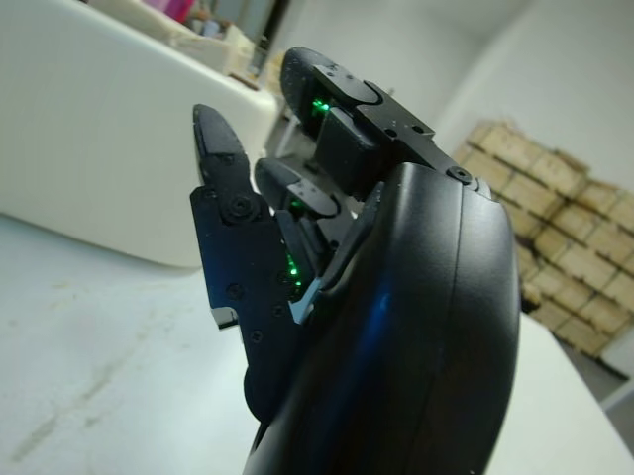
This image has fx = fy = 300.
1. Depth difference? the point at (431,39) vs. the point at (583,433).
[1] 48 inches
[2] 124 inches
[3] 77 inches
2
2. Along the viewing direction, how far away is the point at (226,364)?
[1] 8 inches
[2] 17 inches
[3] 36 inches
1
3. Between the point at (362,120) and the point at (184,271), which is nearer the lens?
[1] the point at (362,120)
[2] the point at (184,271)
1
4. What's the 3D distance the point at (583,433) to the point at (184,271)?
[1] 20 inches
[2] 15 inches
1
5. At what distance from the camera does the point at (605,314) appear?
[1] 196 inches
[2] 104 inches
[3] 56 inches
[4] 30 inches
2
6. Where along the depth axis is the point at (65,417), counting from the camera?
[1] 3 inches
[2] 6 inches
2
